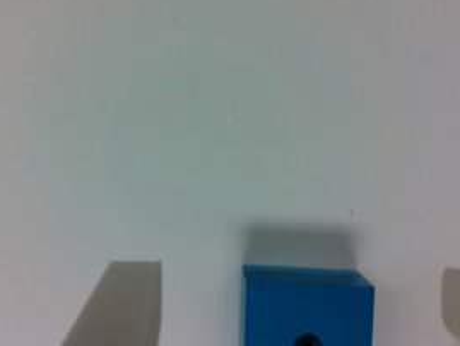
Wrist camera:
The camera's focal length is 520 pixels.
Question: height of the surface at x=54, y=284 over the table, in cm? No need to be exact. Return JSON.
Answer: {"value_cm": 0}

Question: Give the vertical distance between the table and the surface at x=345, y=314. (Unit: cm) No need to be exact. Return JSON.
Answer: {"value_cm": 3}

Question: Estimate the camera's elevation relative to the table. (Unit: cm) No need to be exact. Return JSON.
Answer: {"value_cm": 31}

